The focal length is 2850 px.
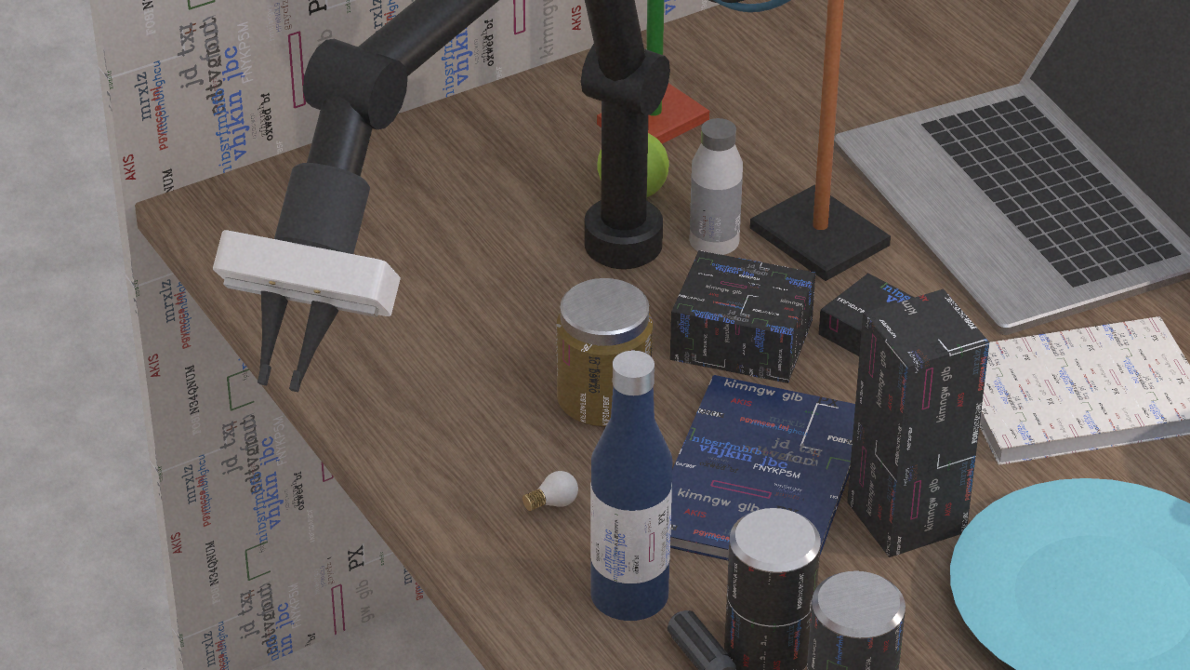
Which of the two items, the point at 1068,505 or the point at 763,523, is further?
the point at 1068,505

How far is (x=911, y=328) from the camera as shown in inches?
83.71

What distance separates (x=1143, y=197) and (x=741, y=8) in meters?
0.41

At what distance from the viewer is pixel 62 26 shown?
12.884 ft

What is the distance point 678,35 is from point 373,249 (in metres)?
0.44

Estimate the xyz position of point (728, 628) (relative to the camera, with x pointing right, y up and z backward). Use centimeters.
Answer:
(9.9, -21.7, -211.0)

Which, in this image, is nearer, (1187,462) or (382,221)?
(1187,462)

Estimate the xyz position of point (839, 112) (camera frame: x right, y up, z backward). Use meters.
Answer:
(0.229, 0.209, -2.676)

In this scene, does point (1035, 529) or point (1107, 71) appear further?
point (1107, 71)

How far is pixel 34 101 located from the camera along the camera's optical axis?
12.433ft

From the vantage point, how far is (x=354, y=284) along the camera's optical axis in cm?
202.1

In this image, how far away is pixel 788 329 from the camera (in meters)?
2.35

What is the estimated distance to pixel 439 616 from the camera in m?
3.06

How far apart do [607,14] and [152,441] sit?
71.8 centimetres

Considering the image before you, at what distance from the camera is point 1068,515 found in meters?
2.24

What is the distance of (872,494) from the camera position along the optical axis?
2.22 m

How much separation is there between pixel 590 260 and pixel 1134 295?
473 mm

